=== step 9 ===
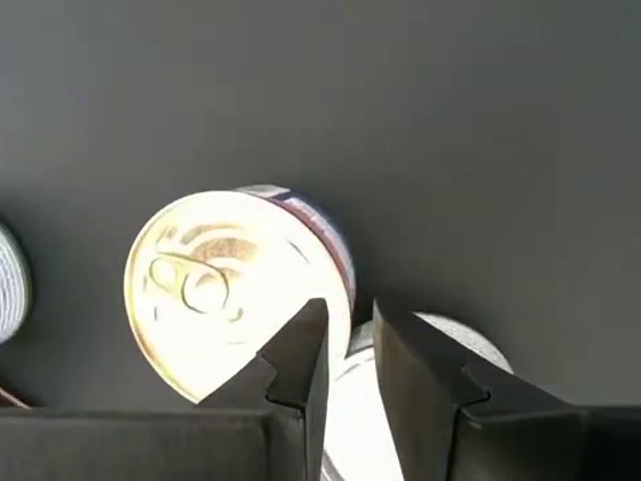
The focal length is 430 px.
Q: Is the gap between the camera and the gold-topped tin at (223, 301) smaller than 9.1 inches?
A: Yep
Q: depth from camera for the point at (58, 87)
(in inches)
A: Roughly 7.7 inches
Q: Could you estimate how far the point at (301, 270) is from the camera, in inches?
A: Roughly 5.7 inches
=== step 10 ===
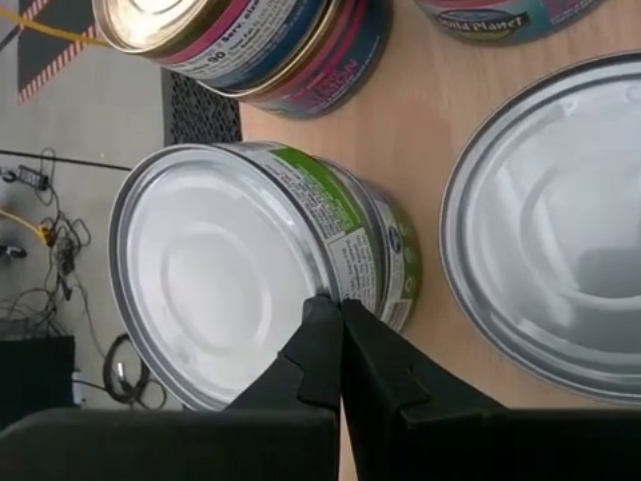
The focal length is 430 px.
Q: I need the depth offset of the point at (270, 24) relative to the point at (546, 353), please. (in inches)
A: Roughly 1.2 inches
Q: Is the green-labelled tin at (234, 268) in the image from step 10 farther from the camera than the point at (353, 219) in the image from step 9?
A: Nope
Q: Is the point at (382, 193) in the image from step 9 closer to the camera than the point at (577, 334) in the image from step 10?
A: Nope
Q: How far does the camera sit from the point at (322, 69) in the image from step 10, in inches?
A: Roughly 6.5 inches
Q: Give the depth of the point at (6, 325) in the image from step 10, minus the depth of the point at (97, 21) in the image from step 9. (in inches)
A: 68.1 inches
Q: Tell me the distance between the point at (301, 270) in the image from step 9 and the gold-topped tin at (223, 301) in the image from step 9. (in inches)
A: Roughly 1.3 inches
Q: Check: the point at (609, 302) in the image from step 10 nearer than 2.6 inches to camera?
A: Nope
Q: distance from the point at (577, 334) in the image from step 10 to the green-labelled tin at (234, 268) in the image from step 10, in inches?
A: Roughly 3.5 inches
